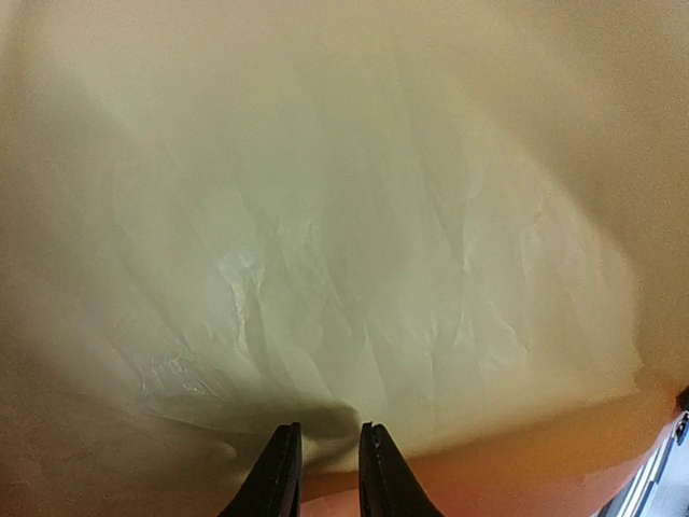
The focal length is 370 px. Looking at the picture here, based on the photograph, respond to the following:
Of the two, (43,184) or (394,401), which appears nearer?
(43,184)

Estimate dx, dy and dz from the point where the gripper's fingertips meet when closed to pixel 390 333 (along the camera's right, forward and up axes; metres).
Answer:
(0.016, 0.016, 0.027)

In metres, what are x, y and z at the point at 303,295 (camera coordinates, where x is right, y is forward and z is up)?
(-0.009, 0.101, -0.012)

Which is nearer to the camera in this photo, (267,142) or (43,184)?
(43,184)

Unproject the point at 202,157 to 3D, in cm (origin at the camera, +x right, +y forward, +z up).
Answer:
(-3.6, 9.2, 2.5)

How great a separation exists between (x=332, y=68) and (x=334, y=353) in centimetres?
8.7

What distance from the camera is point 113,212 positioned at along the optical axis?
0.081 m

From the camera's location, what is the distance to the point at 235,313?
0.304ft

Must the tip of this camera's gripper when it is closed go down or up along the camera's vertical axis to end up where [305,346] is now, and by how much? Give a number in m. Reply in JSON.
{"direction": "up", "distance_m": 0.026}

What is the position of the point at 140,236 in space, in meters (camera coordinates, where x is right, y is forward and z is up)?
(-0.049, 0.084, 0.004)

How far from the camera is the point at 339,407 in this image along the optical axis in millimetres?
101

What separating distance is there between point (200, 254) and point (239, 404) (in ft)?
0.134

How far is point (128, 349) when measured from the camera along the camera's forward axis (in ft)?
0.263

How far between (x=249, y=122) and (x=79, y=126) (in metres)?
0.049

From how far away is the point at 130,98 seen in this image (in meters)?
0.084

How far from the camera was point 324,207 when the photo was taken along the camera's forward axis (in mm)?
105

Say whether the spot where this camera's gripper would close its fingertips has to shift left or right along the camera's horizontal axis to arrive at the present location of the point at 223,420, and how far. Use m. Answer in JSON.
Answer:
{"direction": "left", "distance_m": 0.030}

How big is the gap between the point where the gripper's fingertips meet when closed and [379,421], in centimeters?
1.8

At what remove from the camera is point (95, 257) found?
7.8cm

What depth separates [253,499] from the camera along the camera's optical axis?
2.29 inches

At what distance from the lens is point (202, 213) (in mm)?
91

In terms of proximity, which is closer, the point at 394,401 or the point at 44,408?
the point at 44,408

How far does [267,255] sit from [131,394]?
5.2 cm

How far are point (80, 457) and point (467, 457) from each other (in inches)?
5.22

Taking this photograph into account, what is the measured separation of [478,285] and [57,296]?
0.129m
